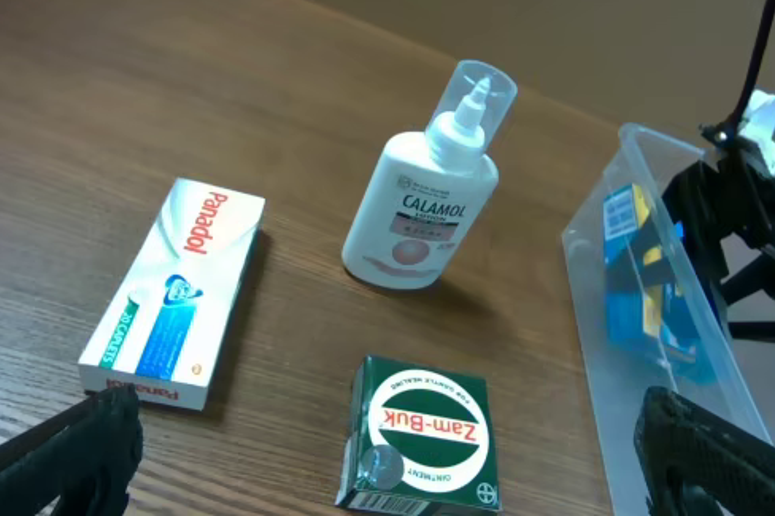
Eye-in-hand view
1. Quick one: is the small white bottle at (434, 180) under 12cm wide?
yes
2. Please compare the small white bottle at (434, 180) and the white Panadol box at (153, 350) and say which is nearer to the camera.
The closer one is the white Panadol box.
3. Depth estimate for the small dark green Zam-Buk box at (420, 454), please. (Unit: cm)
Its depth is about 22cm.
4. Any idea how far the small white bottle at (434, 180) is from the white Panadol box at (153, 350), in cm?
Just about 15cm.
